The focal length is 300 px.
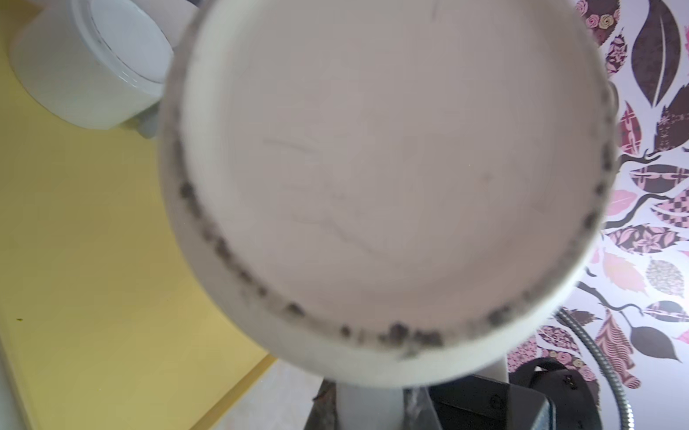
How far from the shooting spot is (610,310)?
510 mm

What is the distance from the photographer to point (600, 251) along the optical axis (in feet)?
1.637

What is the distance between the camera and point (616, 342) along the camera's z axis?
517 millimetres

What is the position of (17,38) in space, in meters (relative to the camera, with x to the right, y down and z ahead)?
(-0.252, -0.127, 0.249)

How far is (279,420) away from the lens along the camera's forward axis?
1.281 feet

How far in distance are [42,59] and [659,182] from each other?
0.782m

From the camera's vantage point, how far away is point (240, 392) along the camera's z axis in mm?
338

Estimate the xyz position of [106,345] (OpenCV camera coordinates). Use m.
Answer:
(-0.188, 0.097, 0.248)

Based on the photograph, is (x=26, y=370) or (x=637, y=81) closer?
(x=26, y=370)

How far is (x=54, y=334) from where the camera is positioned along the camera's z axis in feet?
0.733

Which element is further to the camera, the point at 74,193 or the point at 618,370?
the point at 618,370

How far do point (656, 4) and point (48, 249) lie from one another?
2.596 ft

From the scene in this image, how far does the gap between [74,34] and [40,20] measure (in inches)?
1.51

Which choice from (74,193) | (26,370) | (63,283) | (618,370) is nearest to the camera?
(26,370)

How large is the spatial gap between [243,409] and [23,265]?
0.242 m

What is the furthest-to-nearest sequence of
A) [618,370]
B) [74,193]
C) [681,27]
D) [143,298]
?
[618,370]
[681,27]
[143,298]
[74,193]

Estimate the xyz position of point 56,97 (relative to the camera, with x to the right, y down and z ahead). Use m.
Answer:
(-0.225, -0.085, 0.250)

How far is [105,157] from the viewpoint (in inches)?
11.46

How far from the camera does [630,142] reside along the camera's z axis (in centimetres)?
45.8

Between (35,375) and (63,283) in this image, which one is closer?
(35,375)

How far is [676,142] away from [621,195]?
4.12 inches

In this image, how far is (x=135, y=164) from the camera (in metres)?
0.315

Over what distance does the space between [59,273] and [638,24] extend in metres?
0.768
